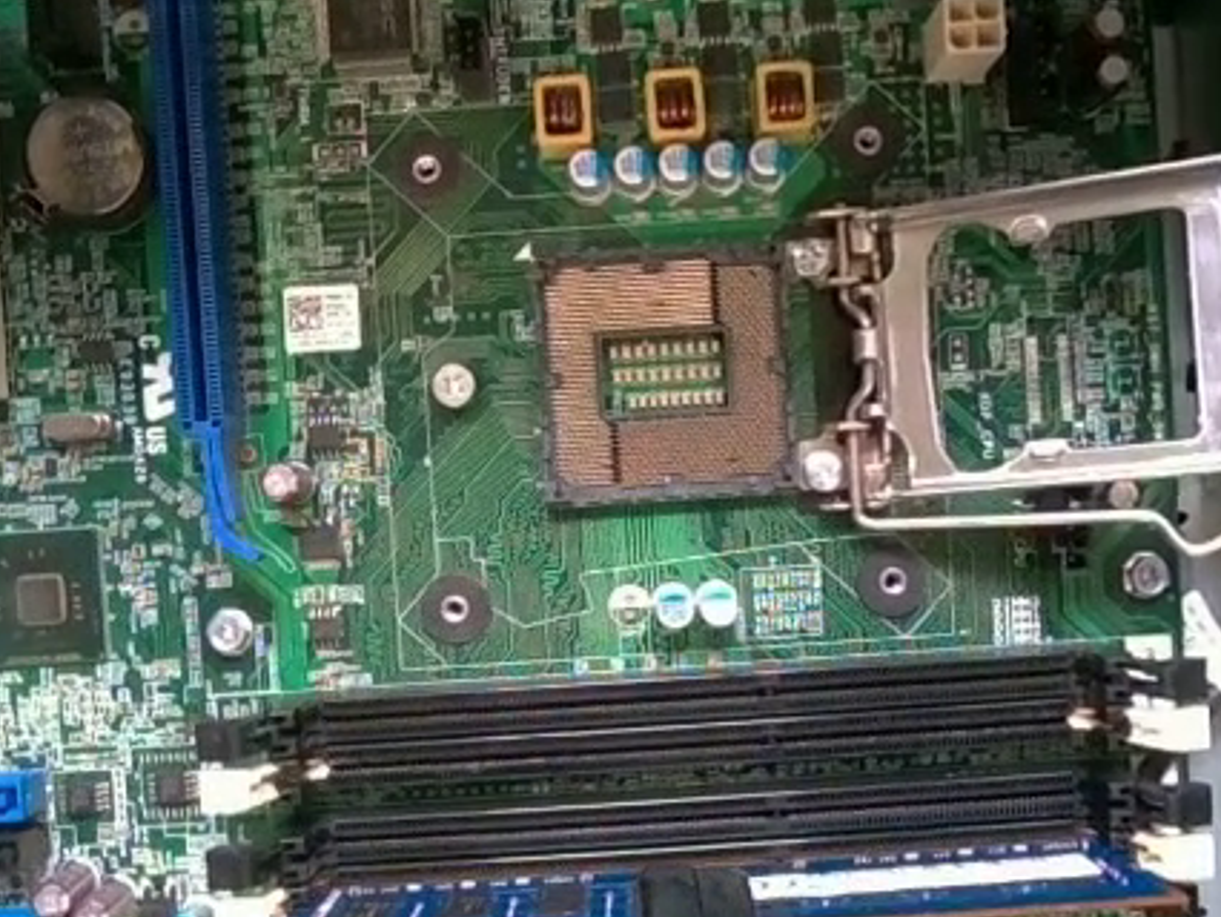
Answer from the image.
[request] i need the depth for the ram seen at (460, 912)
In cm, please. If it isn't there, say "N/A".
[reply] 17.7
